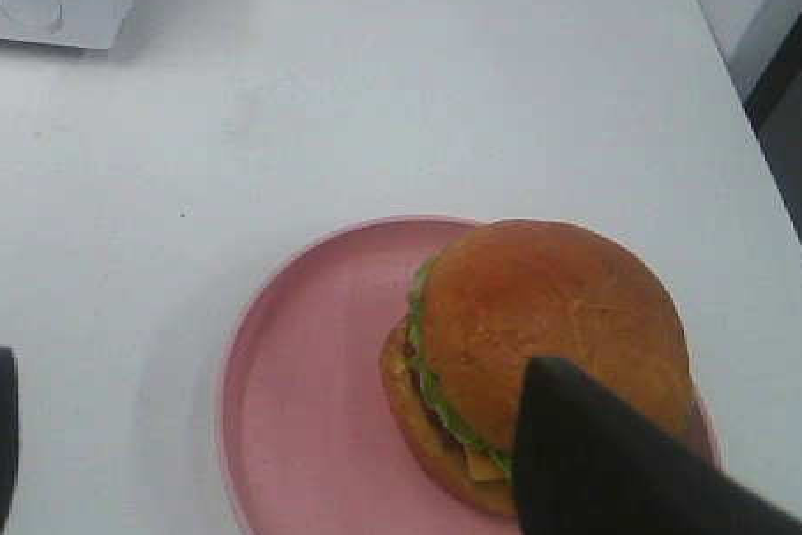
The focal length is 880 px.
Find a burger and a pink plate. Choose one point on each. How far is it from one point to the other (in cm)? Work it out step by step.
Burger: at (541, 325), depth ≈ 31.2 cm
Pink plate: at (313, 449), depth ≈ 37.0 cm
Offset in the image plane ≈ 9.9 cm
Depth offset = 37.0 − 31.2 = 5.8 cm
Distance = √(offset in the image plane² + depth offset²) = √(9.9² + 5.8²) = 11.5 cm
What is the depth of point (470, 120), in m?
0.526
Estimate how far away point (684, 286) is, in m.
0.451
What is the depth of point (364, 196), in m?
0.479
